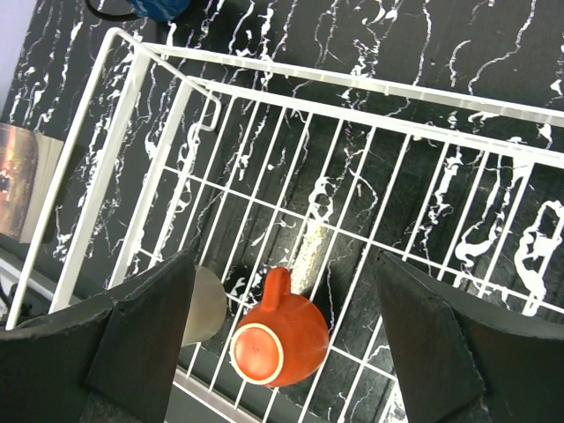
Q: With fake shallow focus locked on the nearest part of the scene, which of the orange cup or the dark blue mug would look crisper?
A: the orange cup
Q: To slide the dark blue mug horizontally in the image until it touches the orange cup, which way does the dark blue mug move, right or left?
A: right
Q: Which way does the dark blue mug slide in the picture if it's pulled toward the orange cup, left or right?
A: right
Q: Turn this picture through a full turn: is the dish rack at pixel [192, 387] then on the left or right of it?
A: left
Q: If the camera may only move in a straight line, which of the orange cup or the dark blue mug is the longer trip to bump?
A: the dark blue mug
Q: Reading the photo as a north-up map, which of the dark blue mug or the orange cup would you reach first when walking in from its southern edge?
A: the orange cup
